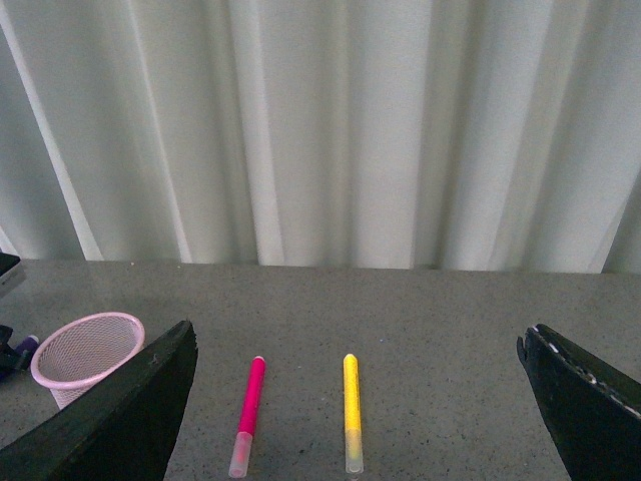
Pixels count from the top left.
At what distance from the camera does the spot at pixel (541,332) appear? Answer in a sentence. Looking through the camera, the spot at pixel (541,332) is about 9.3 cm away.
distance from camera to the spot at pixel (113,70)? Answer in a sentence. The distance between the lens and the spot at pixel (113,70) is 55.2 cm.
Along the viewing direction, how far away is the spot at pixel (508,460)? Answer in a sentence. Along the camera's viewing axis, the spot at pixel (508,460) is 35.8 cm out.
Can you tell if the spot at pixel (565,208) is more than 20 cm away from the camera? yes
How far is it from the spot at pixel (565,208) over to the spot at pixel (308,268)? Answer in a sentence. The estimated distance from the spot at pixel (308,268) to the spot at pixel (565,208) is 40.5 cm.
Distance of the spot at pixel (308,268) from camera < 100 cm? yes
How far away does the spot at pixel (136,302) sit from the point where this was shot? Answer in a sentence. Seen from the camera, the spot at pixel (136,302) lies at a depth of 57.2 cm.
